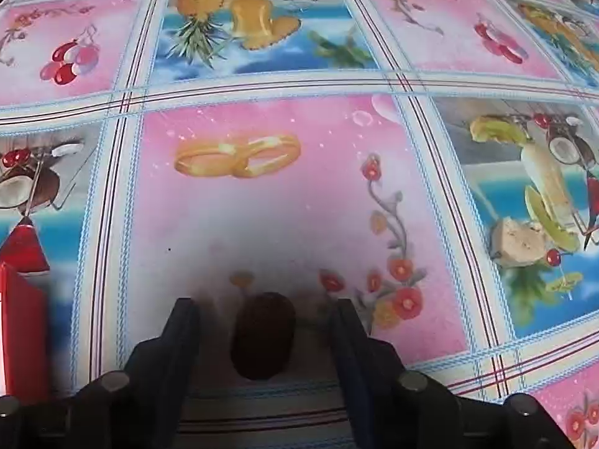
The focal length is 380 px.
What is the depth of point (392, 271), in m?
0.137
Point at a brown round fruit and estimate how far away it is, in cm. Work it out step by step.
Location: (266, 320)
Endpoints: (233, 331), (292, 341)
Span in pixels = sqrt((292 - 233)**2 + (341 - 331)**2) = 60 px
True span ~ 2.0 cm
Depth = focal length * true span / span in pixels = 380 * 2.0 / 60 = 12.7 cm
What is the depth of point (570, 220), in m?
0.145
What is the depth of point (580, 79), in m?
0.204
